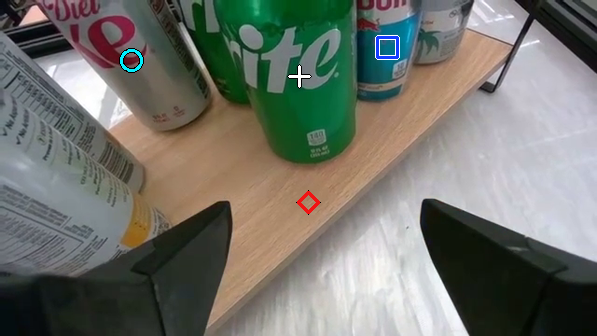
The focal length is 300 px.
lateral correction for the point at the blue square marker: Right
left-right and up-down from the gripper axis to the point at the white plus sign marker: 0.4 inches left, 1.8 inches up
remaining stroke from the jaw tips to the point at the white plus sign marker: 1.9 inches
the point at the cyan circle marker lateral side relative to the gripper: Left
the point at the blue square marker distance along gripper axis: 4.1 inches
